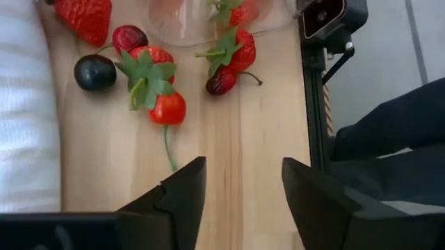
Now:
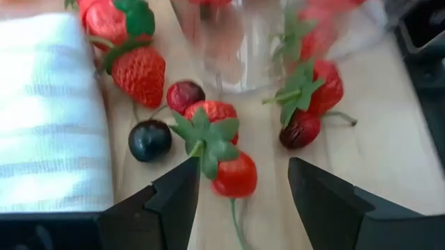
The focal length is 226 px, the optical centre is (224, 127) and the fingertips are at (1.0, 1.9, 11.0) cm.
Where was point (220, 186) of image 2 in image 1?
[157, 115]
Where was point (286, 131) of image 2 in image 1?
[211, 81]
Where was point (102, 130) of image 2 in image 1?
[44, 56]
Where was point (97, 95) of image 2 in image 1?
[38, 22]
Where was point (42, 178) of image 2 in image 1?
out of view
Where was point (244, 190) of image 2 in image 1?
[175, 120]
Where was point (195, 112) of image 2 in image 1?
[140, 53]
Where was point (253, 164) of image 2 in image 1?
[184, 102]
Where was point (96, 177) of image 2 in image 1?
[41, 97]
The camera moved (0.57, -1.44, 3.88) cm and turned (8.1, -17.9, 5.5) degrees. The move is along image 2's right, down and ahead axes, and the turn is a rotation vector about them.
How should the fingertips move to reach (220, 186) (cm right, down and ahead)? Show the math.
Match in image 1: (157, 115)
Lens distortion: small
Corrected for the turn = (157, 115) rotated by (-8.1, 17.9, -5.5) degrees = (230, 150)
Shift in y = 150 - 186 = -36 px
Pixels from centre = 150 - 127 = 23 px
Depth = (focal length · move down - pixels from centre · move ahead) / shift = (226 · (-1.44) - 23 · 3.88) / (-36) = (-325.44 - 89.24) / (-36) = -414.68 / (-36) = 11.5 cm
Right of the camera = (x - centre x) · depth / focal length = (220 - 224) · 11.5 / 226 = -0.2 cm
Down from the camera = (y - centre y) · depth / focal length = (186 - 127) · 11.5 / 226 = 3.0 cm
Offset = (right, down, depth) - fingertips = (-0.2, 3.0, 11.5) - (1.0, 1.9, 11.0) = (-1.2, 1.1, 0.5) cm
Between the fingers? maybe
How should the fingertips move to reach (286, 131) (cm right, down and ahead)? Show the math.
Match in image 1: (211, 81)
Lens distortion: small
Corrected for the turn = (211, 81) rotated by (-8.1, 17.9, -5.5) degrees = (280, 111)
Shift in y = 111 - 131 = -20 px
Pixels from centre = 111 - 127 = -16 px
Depth = (focal length · move down - pixels from centre · move ahead) / shift = (226 · (-1.44) - (-16) · 3.88) / (-20) = (-325.44 - (-62.08)) / (-20) = -263.36 / (-20) = 13.2 cm
Right of the camera = (x - centre x) · depth / focal length = (286 - 224) · 13.2 / 226 = 3.6 cm
Down from the camera = (y - centre y) · depth / focal length = (131 - 127) · 13.2 / 226 = 0.2 cm
Offset = (right, down, depth) - fingertips = (3.6, 0.2, 13.2) - (1.0, 1.9, 11.0) = (2.6, -1.7, 2.2) cm
Between the fingers? no
